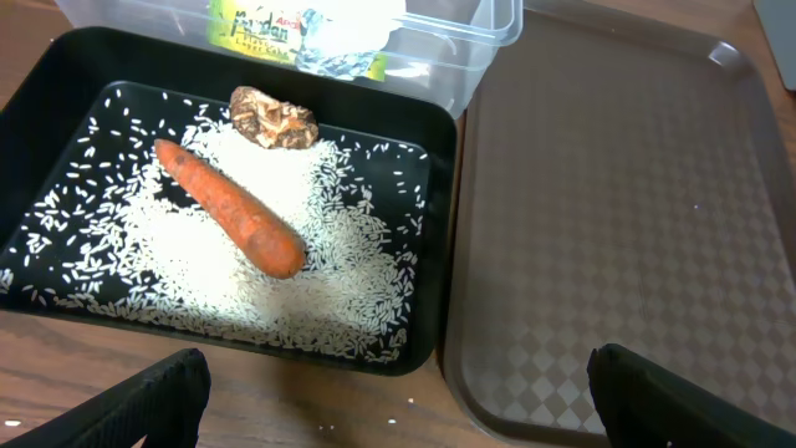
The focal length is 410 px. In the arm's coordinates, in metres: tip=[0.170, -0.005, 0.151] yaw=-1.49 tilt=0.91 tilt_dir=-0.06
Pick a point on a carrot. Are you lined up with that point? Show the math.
Carrot: pixel (269, 243)
Going straight down, the gripper lands at: (350, 394)
Gap right in the image ≈ -0.055 m
Gap up in the image ≈ 0.079 m
Image right, in the arm's axes = (cos(yaw), sin(yaw)) = (cos(-1.49), sin(-1.49)) = (0.081, -0.997)
Image up, in the arm's axes = (-sin(yaw), cos(yaw)) = (0.997, 0.081)
Move = gap right × image right + gap up × image up = -0.055 × (0.081, -0.997) + 0.079 × (0.997, 0.081) = (0.074, 0.061) m
New position = tip + move = (0.170, -0.005) + (0.074, 0.061) = (0.244, 0.056) m
Distance to move = √(0.074² + 0.061²) = 0.096 m
Lined up (within 0.02 m)? 0.096 ≥ 0.02, so no
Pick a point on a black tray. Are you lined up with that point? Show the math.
Black tray: pixel (97, 61)
Going straight down, the gripper lands at: (350, 394)
Gap right in the image ≈ -0.192 m
Gap up in the image ≈ 0.209 m
Image right, in the arm's axes = (cos(yaw), sin(yaw)) = (cos(-1.49), sin(-1.49)) = (0.081, -0.997)
Image up, in the arm's axes = (-sin(yaw), cos(yaw)) = (0.997, 0.081)
Move = gap right × image right + gap up × image up = -0.192 × (0.081, -0.997) + 0.209 × (0.997, 0.081) = (0.193, 0.208) m
New position = tip + move = (0.170, -0.005) + (0.193, 0.208) = (0.363, 0.203) m
Distance to move = √(0.193² + 0.208²) = 0.284 m
Lined up (within 0.02 m)? 0.284 ≥ 0.02, so no
